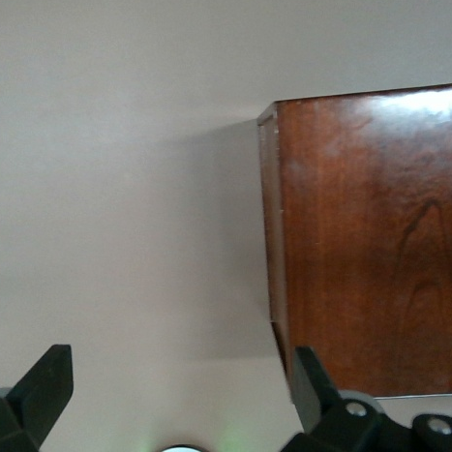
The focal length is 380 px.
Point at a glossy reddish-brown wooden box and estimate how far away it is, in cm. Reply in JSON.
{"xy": [388, 185], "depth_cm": 38.7}
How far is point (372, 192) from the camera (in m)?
0.39
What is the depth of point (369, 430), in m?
0.10
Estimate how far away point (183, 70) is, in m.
0.58
